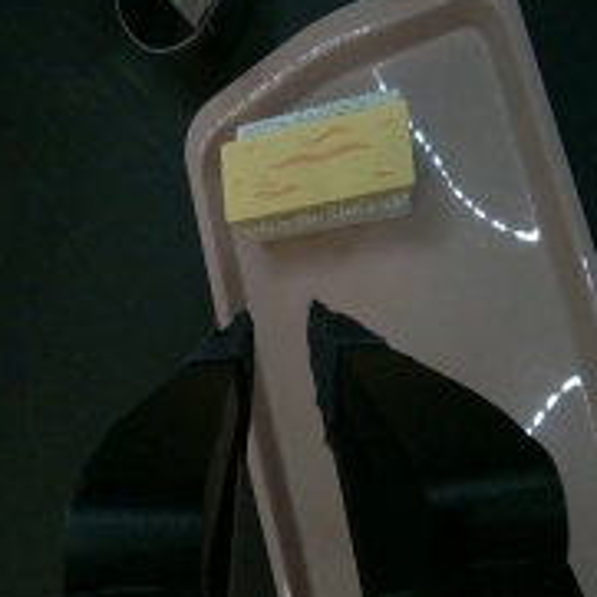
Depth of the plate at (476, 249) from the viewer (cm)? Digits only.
21
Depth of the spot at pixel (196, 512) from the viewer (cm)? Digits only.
7
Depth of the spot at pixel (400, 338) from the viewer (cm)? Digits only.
22
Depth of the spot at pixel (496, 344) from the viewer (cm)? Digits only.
21
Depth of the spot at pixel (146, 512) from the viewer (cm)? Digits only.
7
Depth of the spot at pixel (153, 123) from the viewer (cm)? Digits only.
25
